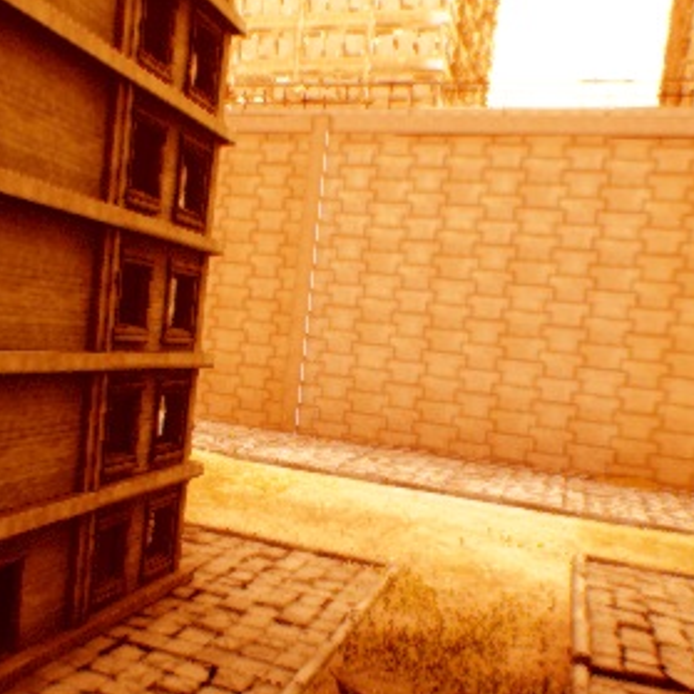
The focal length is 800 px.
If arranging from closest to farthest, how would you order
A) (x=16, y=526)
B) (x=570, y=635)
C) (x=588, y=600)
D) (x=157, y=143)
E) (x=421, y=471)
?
(x=16, y=526) < (x=157, y=143) < (x=570, y=635) < (x=588, y=600) < (x=421, y=471)

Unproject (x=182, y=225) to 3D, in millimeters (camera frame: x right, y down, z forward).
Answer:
(-4329, -3116, 20411)

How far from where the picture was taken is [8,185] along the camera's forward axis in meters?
13.3

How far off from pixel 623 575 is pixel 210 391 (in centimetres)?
2803

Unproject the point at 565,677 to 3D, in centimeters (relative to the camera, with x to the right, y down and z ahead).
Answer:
(494, 766, 1864)

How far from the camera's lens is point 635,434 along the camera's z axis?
1666 inches

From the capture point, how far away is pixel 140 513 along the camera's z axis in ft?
64.7

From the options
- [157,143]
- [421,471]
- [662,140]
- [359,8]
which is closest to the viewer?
[157,143]

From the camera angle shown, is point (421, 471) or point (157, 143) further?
point (421, 471)

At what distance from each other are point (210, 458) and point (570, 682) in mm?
21517

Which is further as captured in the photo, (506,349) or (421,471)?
(506,349)

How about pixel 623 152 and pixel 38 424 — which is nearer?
pixel 38 424

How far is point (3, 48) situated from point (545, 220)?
34.2m

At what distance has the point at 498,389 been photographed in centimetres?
4408

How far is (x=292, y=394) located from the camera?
1840 inches

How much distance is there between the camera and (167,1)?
18.6m

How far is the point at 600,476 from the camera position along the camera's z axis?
140 feet

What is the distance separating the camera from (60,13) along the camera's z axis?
48.7ft

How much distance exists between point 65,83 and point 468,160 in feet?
105

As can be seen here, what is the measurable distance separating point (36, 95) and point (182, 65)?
19.5ft

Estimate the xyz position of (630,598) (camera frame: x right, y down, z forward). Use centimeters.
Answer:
(825, 751, 2432)

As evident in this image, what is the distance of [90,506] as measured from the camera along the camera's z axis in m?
16.7

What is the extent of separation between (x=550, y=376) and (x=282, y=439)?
14.7m
